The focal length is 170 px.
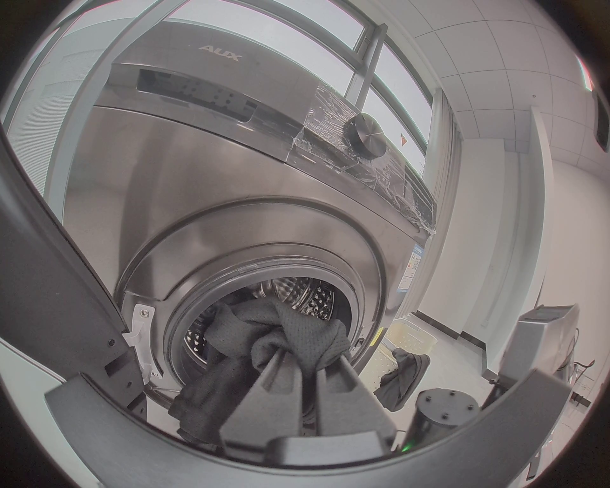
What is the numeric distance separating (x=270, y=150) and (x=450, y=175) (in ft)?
7.994

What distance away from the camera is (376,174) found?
0.643 ft

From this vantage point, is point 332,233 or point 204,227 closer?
point 204,227

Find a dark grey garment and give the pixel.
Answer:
(279, 330)

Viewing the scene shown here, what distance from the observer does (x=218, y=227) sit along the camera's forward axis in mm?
145

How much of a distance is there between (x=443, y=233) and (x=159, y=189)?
258.4 cm

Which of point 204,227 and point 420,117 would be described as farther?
point 420,117

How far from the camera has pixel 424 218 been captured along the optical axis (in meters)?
0.288

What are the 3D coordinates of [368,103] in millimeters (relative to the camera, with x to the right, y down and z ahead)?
(513, -1119, 1020)

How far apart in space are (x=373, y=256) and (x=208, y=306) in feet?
0.795

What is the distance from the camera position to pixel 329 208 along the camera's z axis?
7.40 inches

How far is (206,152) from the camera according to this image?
116 mm

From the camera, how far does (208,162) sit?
0.393 feet

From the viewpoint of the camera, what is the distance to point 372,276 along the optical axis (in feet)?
0.897

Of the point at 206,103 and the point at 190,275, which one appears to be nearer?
the point at 206,103

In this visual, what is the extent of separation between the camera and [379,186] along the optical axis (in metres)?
0.206

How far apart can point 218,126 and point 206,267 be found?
0.133 metres

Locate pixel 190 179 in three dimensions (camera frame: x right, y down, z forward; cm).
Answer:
(-9.7, -5.4, 11.7)
